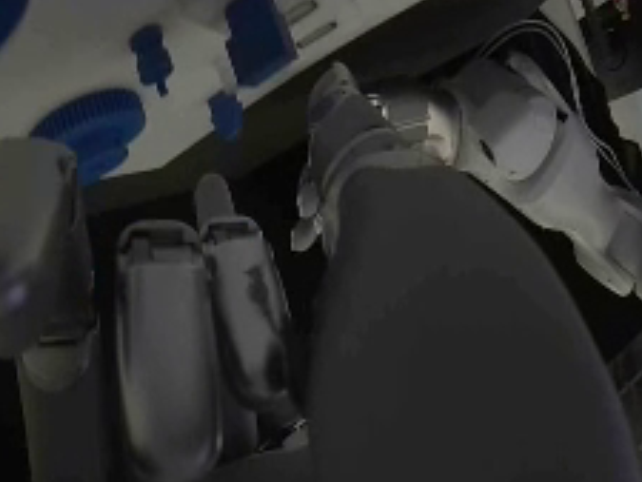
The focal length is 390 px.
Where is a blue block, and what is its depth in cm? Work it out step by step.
Position in the image: (258, 35)
Opposite edges: (229, 50), (285, 22)
Span in the image = √((285 − 229)² + (50 − 22)²) = 63 px
Real span ≈ 2.2 cm
Distance from the camera = focal length × real span / span in the image = 390 × 2.2 / 63 = 13.6 cm
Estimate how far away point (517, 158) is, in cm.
32.8
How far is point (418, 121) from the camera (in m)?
0.348
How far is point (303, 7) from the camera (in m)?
0.174
